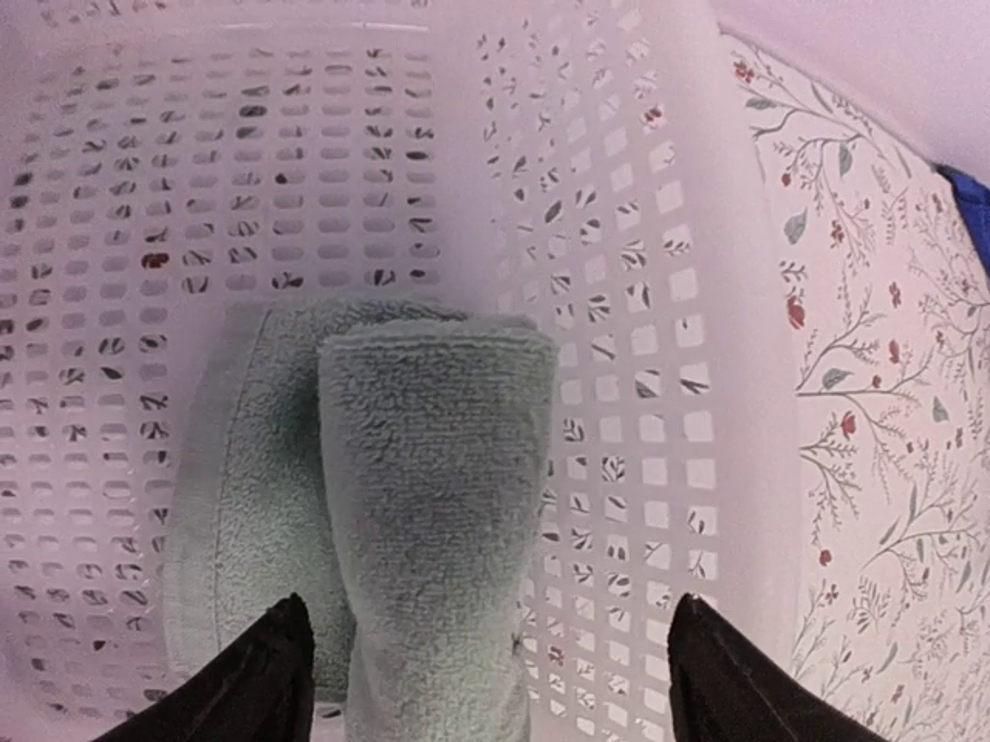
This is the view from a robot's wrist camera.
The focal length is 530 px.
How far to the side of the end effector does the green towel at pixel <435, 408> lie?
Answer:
1.3cm left
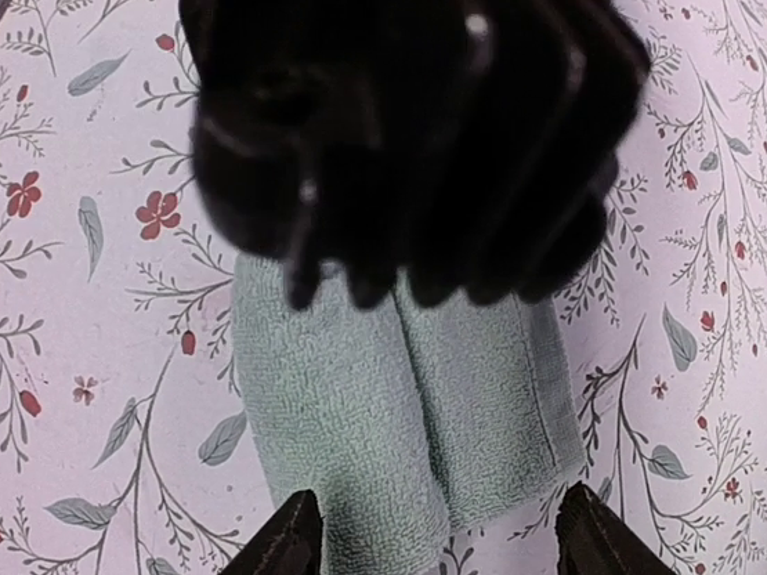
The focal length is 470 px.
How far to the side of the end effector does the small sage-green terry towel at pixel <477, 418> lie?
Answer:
1.3cm right
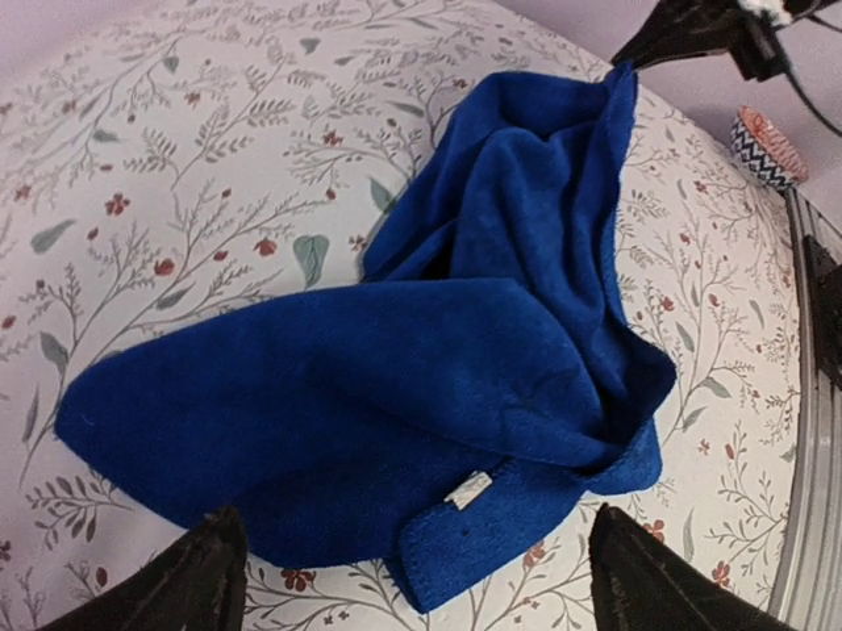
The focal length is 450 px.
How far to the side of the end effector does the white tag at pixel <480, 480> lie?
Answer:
2.7cm right
